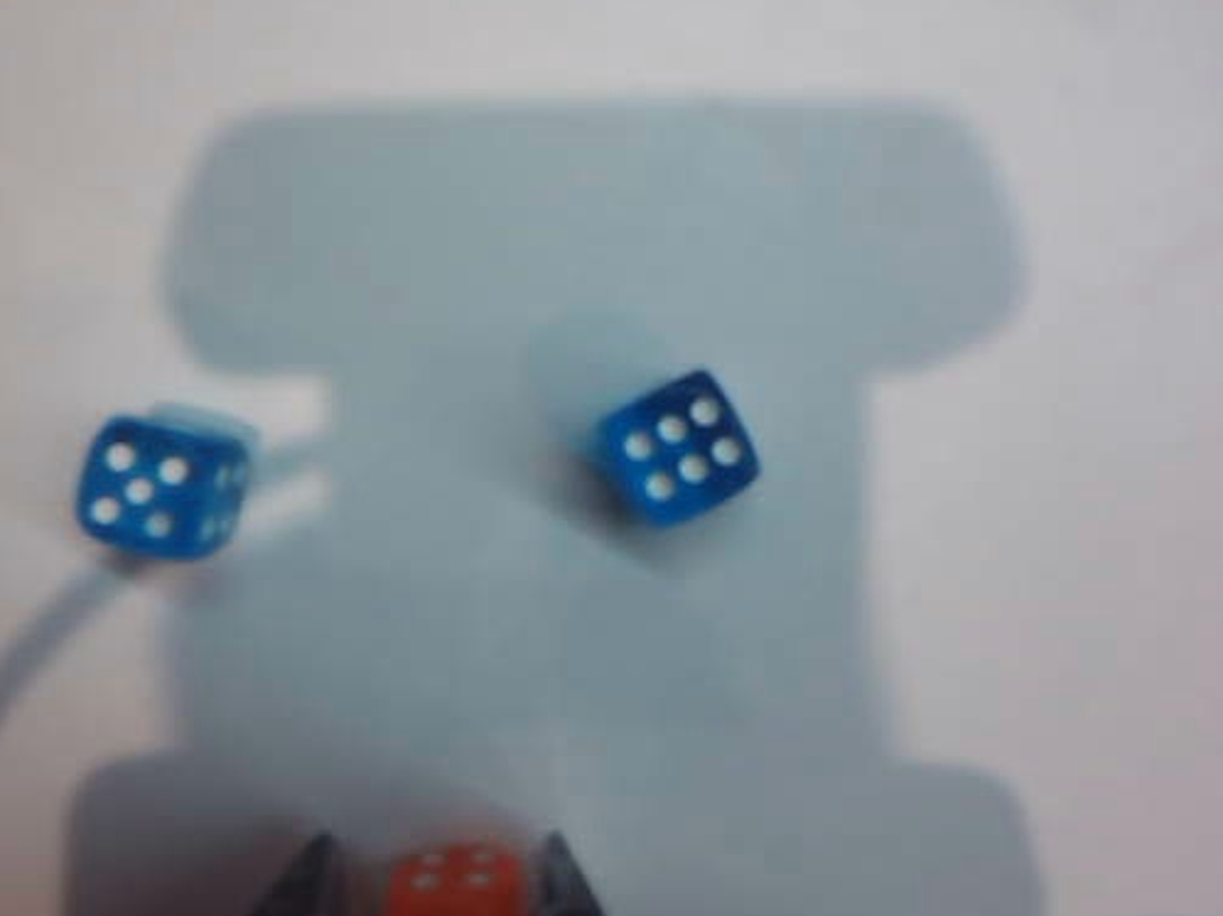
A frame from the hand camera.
[INFO] the blue dice seen at (x=679, y=453) width: 0.012 m
[INFO] the blue dice seen at (x=679, y=453) z-depth: 0.100 m
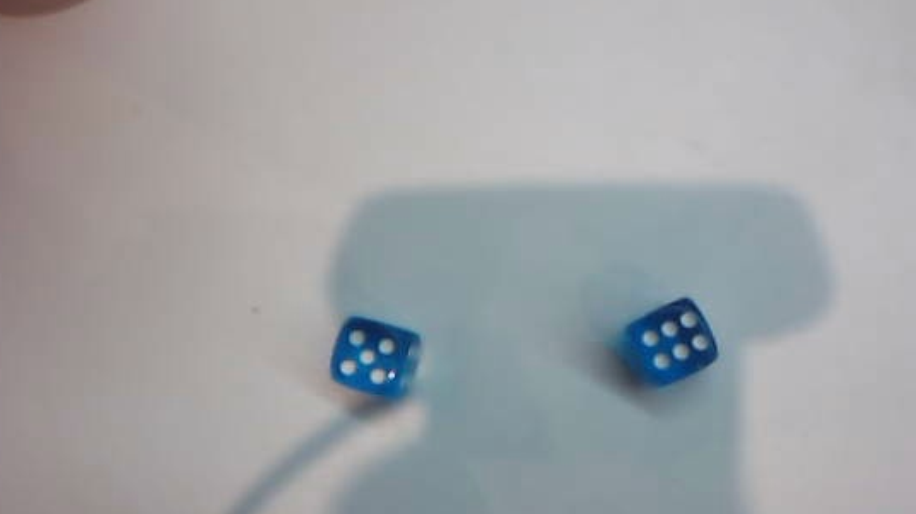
[INFO] the blue dice seen at (x=375, y=356) z-depth: 0.124 m
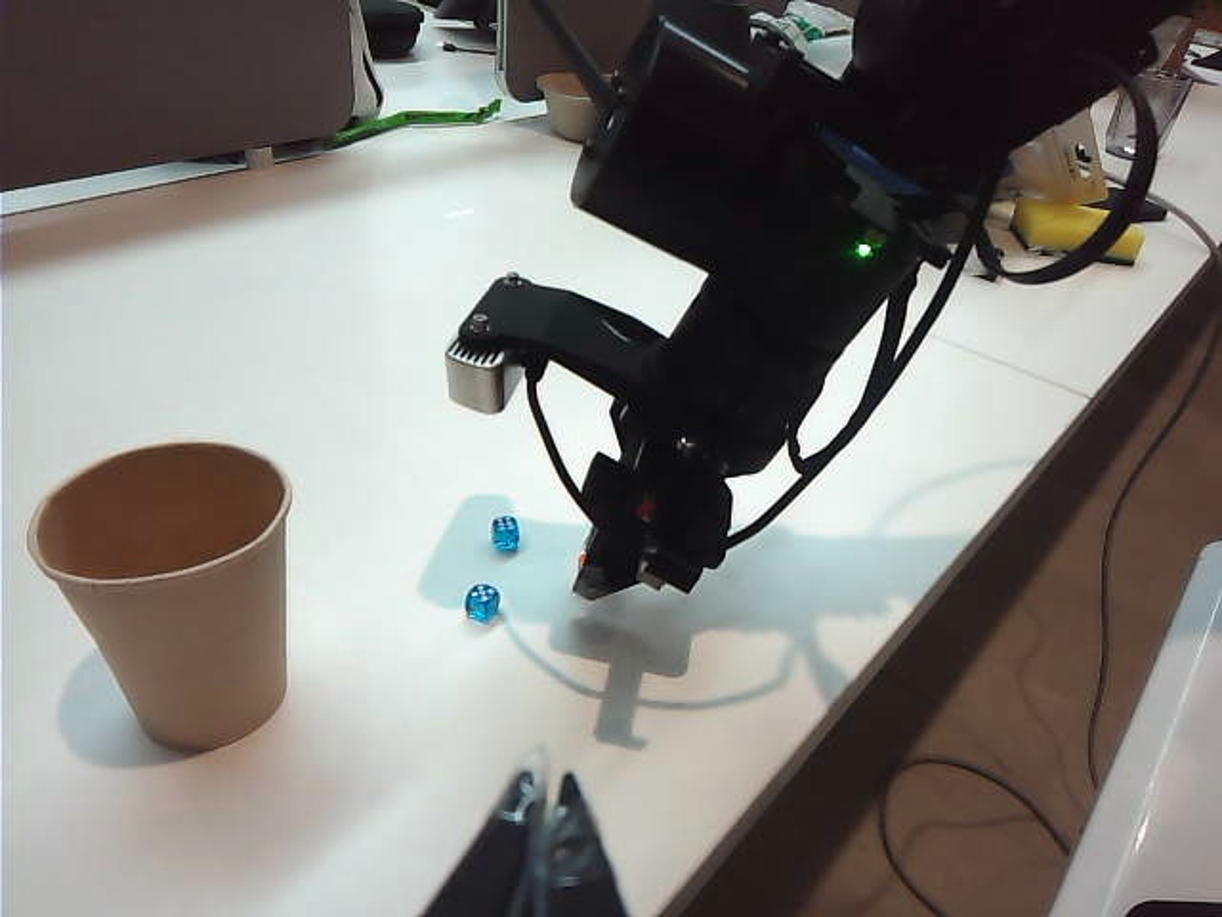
[INFO] the yellow sponge z-depth: 0.835 m
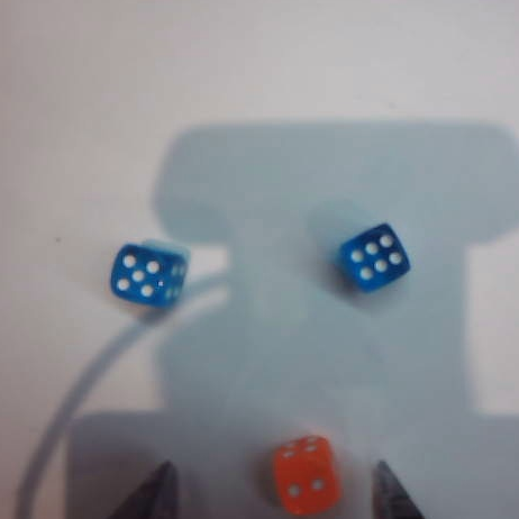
[INFO] the orange die z-depth: 0.104 m
